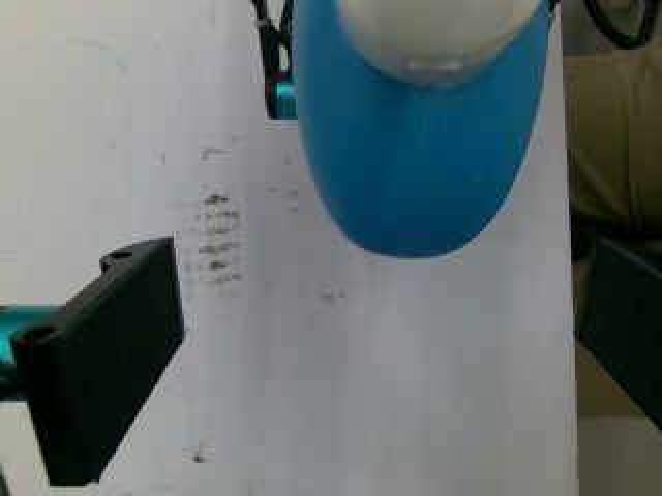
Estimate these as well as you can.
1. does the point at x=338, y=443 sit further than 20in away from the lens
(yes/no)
No
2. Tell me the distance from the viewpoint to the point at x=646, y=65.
Somewhere near 16in.
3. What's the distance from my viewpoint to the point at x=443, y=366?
Estimated at 12in.
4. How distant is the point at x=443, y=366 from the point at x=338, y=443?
I'd say 4in.
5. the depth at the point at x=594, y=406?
Roughly 17in from the viewpoint.
